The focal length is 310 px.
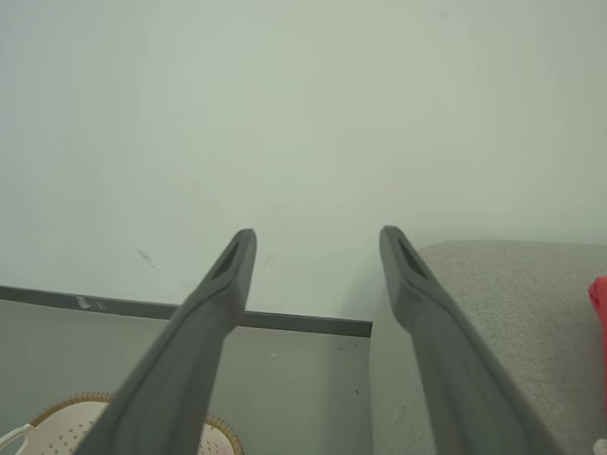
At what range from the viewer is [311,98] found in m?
0.432

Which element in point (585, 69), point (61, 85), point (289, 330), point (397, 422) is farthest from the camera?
point (289, 330)

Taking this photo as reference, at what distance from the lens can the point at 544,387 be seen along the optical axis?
8.57 inches

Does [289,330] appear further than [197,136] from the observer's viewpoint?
Yes

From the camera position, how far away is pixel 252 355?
2.121ft

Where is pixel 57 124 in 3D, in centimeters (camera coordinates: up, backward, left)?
(17.0, -49.7, 40.7)

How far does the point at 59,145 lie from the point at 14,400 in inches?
18.81

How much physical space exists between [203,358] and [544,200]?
564mm

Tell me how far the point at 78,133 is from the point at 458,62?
22.95 inches

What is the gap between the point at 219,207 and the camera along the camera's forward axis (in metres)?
0.548

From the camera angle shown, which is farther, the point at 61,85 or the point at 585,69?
the point at 61,85

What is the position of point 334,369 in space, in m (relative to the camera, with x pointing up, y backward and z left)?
(-0.284, -0.621, -0.063)

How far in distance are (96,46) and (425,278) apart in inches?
21.47

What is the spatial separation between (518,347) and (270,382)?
46.6cm

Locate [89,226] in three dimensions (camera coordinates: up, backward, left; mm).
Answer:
(2, -607, 424)

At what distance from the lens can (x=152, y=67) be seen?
17.07 inches

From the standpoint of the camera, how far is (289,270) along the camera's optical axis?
1.989 ft

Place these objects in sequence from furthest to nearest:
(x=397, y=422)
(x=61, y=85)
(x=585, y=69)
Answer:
(x=61, y=85) → (x=585, y=69) → (x=397, y=422)

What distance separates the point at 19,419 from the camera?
51.5cm

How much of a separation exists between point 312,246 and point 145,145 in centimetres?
33.0

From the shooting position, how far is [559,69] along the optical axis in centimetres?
37.5

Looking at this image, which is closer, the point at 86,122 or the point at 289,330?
the point at 86,122

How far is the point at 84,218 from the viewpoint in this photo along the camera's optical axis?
1.961 ft
